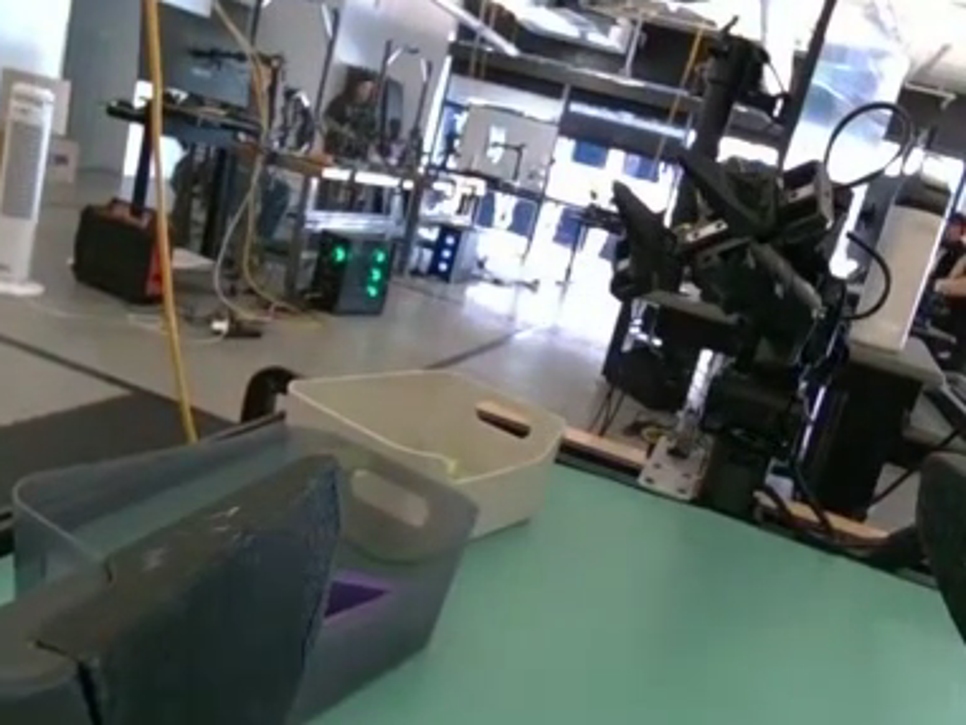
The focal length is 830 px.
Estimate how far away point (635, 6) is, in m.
5.038
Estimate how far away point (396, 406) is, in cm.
67.6
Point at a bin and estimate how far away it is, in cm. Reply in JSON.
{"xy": [406, 414], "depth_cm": 68.9}
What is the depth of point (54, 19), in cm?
501.3
